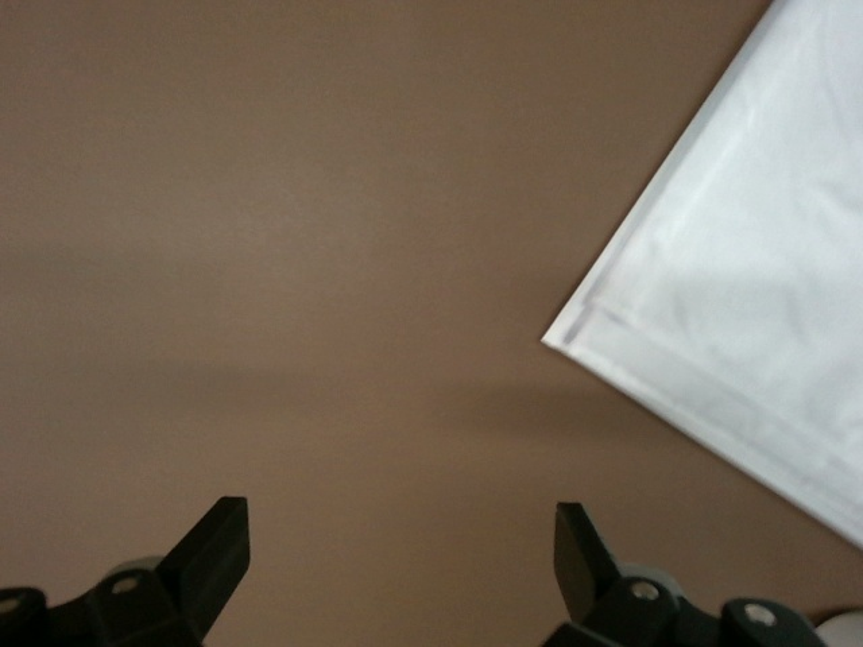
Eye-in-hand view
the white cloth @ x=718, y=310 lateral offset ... Right: 20.4 centimeters.
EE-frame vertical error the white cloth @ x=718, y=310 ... Up: 5.8 centimeters.
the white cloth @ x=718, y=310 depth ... 35.8 centimeters.
